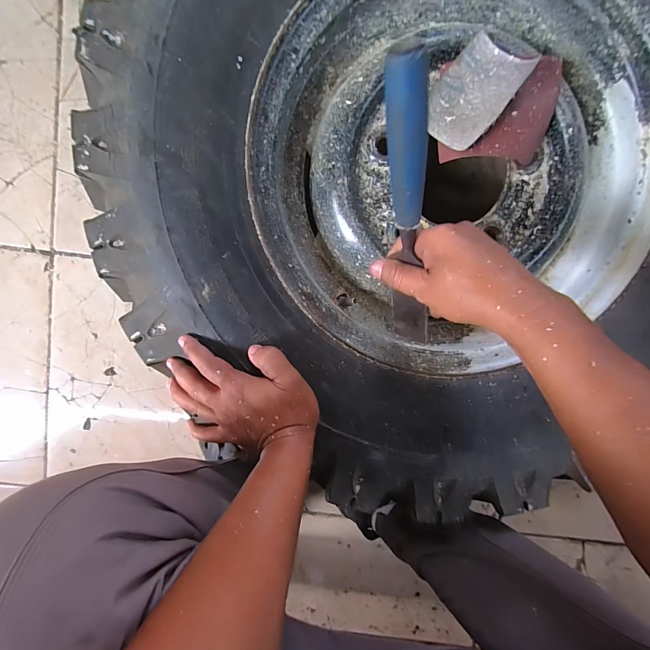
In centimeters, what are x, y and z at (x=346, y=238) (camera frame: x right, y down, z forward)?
(2.4, -9.6, 36.0)

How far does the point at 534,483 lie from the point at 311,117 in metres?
0.487

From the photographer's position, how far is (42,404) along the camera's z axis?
54.6 centimetres

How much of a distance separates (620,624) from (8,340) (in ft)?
2.747

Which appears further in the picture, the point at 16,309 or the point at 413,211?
the point at 16,309

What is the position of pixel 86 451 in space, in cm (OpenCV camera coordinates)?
(-40.5, 21.4, 55.1)

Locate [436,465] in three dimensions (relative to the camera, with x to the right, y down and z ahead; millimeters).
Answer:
(119, 151, 347)

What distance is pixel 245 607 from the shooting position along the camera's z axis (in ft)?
0.574

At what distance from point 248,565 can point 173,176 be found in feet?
1.044

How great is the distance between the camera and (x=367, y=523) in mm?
488

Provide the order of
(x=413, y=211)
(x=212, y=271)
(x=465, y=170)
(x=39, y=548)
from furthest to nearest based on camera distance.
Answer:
(x=465, y=170)
(x=212, y=271)
(x=413, y=211)
(x=39, y=548)

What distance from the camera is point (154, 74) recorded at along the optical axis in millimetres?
291

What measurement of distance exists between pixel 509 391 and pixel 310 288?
0.803ft

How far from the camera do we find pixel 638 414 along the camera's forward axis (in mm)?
187

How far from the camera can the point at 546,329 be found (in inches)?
8.24

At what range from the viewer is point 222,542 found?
0.202m

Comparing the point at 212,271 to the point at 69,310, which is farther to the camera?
the point at 69,310

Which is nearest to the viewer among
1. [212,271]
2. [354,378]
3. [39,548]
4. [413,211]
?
[39,548]

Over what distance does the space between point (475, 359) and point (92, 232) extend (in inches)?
16.84

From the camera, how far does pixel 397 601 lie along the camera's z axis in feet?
2.004

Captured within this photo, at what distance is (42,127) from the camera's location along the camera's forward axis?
48.9 cm

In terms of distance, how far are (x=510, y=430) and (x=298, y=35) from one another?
46.1 centimetres

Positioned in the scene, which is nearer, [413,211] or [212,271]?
[413,211]
